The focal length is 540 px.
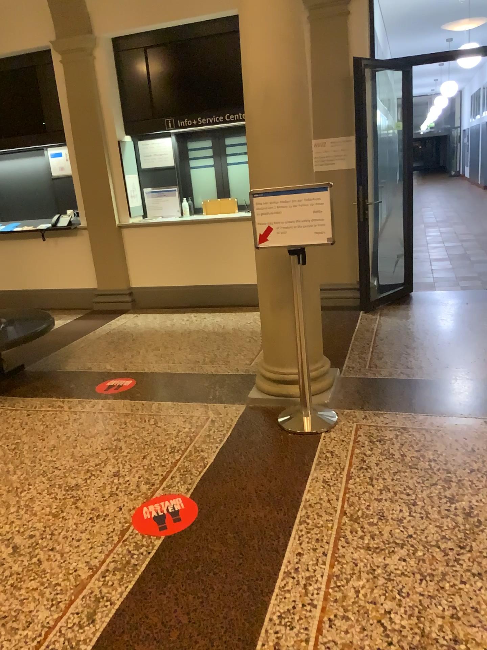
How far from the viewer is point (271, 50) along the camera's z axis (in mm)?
2969

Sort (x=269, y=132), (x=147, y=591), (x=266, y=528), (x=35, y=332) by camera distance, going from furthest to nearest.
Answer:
(x=35, y=332) → (x=269, y=132) → (x=266, y=528) → (x=147, y=591)

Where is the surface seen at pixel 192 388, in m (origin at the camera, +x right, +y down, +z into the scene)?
(-0.35, 0.50, 3.85)

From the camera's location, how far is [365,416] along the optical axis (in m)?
3.18

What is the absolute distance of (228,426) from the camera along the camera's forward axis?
10.6ft

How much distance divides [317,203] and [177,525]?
1.71 meters

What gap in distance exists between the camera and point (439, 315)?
16.2ft

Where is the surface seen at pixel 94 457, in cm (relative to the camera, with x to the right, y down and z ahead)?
(-83, 77, 300)

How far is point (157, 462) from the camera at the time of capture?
2891 millimetres

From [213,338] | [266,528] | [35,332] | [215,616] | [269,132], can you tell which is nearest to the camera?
[215,616]

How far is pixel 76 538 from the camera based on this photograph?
7.62ft

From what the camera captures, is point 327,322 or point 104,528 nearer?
point 104,528

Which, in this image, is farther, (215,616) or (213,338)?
(213,338)

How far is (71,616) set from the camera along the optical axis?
1.91 meters

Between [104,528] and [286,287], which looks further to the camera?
[286,287]

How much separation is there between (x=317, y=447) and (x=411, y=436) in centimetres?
51

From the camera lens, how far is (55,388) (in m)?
4.09

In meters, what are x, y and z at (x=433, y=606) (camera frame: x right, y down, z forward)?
(0.65, 0.97, 1.82)

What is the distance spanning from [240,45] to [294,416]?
214cm

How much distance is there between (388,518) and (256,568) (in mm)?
615

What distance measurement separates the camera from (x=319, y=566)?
204 centimetres

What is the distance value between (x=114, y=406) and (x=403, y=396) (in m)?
1.91

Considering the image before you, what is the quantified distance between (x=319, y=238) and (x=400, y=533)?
1471mm
